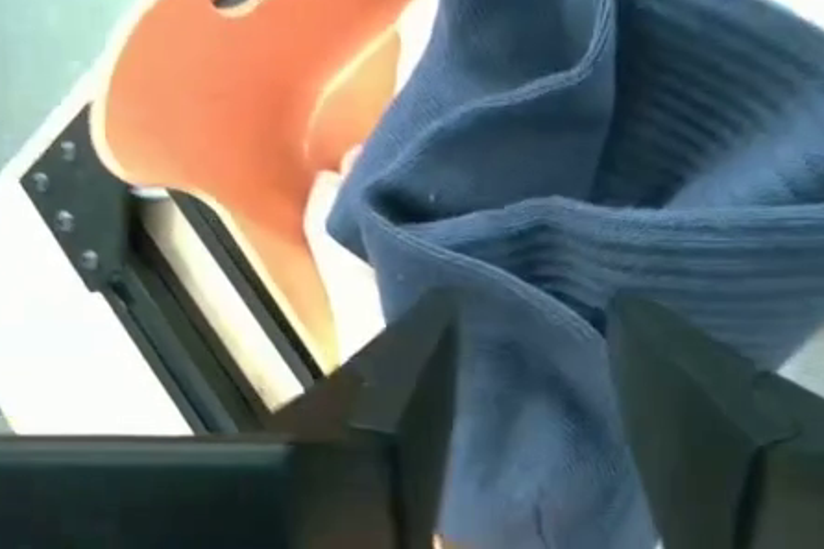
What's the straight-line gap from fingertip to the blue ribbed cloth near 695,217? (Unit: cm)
roughly 3.4 centimeters
